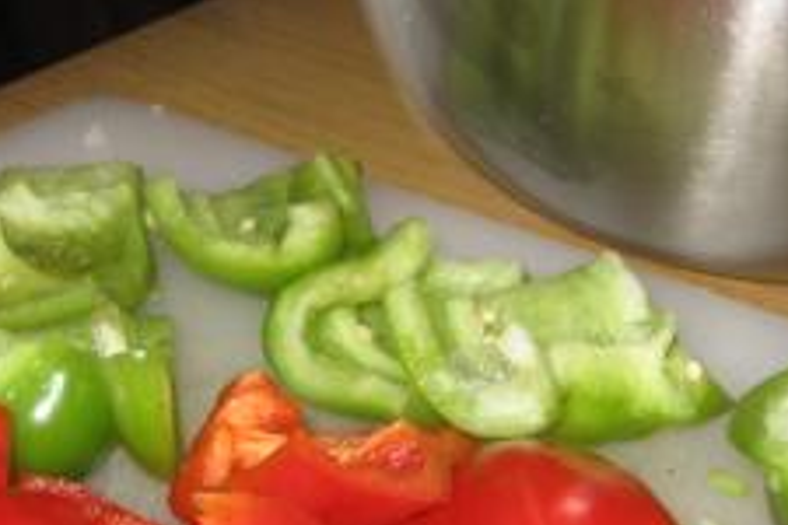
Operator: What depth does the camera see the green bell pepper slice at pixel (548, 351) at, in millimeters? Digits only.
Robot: 620
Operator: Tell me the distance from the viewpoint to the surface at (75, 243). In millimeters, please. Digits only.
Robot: 689
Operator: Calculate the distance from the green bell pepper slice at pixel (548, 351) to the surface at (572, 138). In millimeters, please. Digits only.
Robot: 59
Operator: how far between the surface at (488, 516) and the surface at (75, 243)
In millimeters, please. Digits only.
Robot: 170
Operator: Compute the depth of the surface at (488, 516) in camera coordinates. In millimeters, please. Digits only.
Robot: 570
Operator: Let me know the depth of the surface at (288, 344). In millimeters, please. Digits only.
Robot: 646
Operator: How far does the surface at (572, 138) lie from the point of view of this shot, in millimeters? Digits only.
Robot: 646
